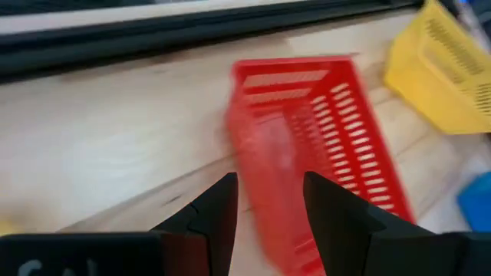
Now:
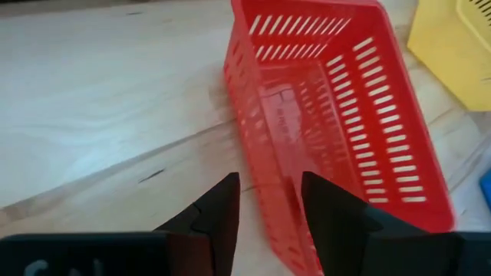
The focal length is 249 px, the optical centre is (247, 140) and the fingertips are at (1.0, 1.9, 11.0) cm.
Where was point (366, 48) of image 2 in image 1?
[341, 92]
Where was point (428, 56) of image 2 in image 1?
[404, 86]
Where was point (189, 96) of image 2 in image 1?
[198, 136]
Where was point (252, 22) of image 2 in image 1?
[248, 80]
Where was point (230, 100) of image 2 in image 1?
[231, 137]
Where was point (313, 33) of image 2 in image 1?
[299, 81]
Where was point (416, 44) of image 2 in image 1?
[392, 77]
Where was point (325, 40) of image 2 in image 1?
[309, 85]
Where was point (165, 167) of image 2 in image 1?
[181, 194]
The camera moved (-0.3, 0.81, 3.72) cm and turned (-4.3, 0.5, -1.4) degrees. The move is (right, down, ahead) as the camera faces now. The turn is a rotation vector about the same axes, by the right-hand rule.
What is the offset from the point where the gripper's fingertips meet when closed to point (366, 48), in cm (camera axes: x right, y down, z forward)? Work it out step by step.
In image 1: (341, 92)
Lens distortion: small
With the camera's turn undone = (341, 92) rotated by (4.3, -0.5, 1.4) degrees = (342, 75)
Shift in y = 75 - 48 = 27 px
Pixels from centre = 75 - 140 = -65 px
Depth = (focal length * move down - pixels from centre * move ahead) / shift = (249 * 0.81 - (-65) * 3.72) / 27 = (201.69 - (-241.8)) / 27 = 443.49 / 27 = 16.4 cm
Right of the camera = (x - centre x) * depth / focal length = (366 - 247) * 16.4 / 249 = 7.8 cm
Down from the camera = (y - centre y) * depth / focal length = (48 - 140) * 16.4 / 249 = -6.1 cm
Offset = (right, down, depth) - fingertips = (7.8, -6.1, 16.4) - (1.0, 1.9, 11.0) = (6.8, -8.0, 5.4) cm
Between the fingers? no
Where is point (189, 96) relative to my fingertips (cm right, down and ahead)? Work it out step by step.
In image 1: (198, 136)
Lens distortion: small
With the camera's turn undone = (198, 136) rotated by (4.3, -0.5, 1.4) degrees = (196, 116)
Shift in y = 116 - 96 = 20 px
Pixels from centre = 116 - 140 = -24 px
Depth = (focal length * move down - pixels from centre * move ahead) / shift = (249 * 0.81 - (-24) * 3.72) / 20 = (201.69 - (-89.28)) / 20 = 290.97 / 20 = 14.5 cm
Right of the camera = (x - centre x) * depth / focal length = (189 - 247) * 14.5 / 249 = -3.4 cm
Down from the camera = (y - centre y) * depth / focal length = (96 - 140) * 14.5 / 249 = -2.6 cm
Offset = (right, down, depth) - fingertips = (-3.4, -2.6, 14.5) - (1.0, 1.9, 11.0) = (-4.4, -4.5, 3.5) cm
Between the fingers? no
